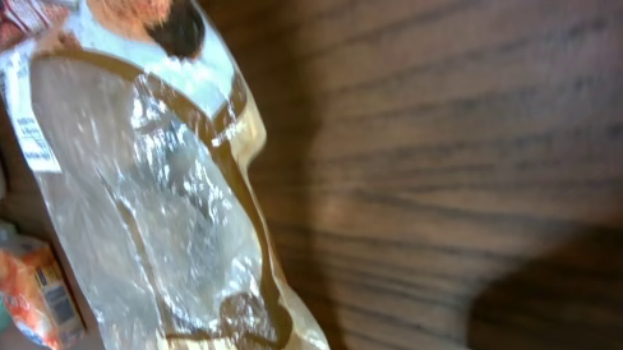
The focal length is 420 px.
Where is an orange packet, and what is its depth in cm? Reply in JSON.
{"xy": [26, 270], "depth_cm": 26.0}
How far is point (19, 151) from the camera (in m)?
0.24
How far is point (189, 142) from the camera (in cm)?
9.5
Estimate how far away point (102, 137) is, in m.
0.11
